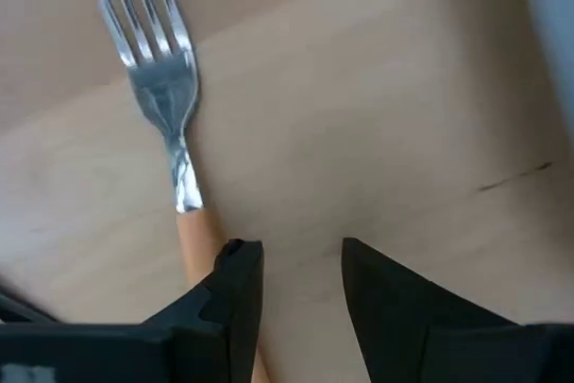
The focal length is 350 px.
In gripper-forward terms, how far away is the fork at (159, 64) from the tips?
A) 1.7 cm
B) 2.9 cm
B
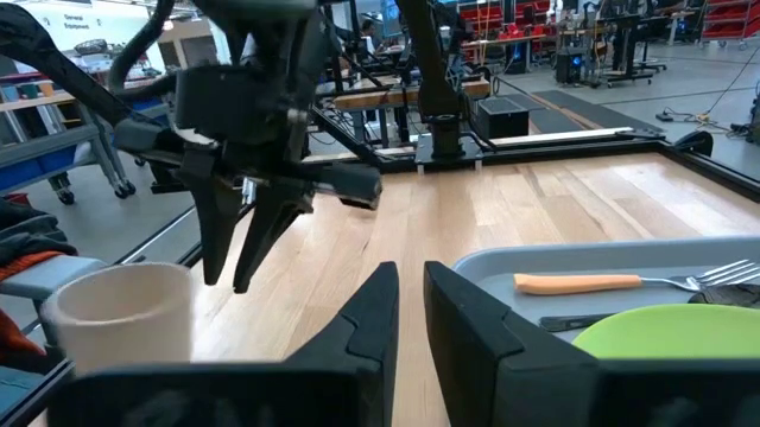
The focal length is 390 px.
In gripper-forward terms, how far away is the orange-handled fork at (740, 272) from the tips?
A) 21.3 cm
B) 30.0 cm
A
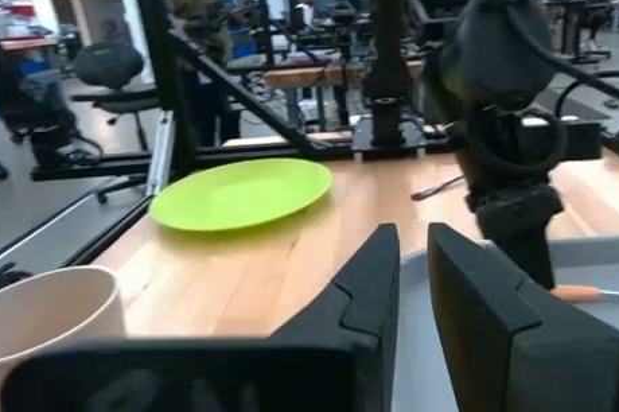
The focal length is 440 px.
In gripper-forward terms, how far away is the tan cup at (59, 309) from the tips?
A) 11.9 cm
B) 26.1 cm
A
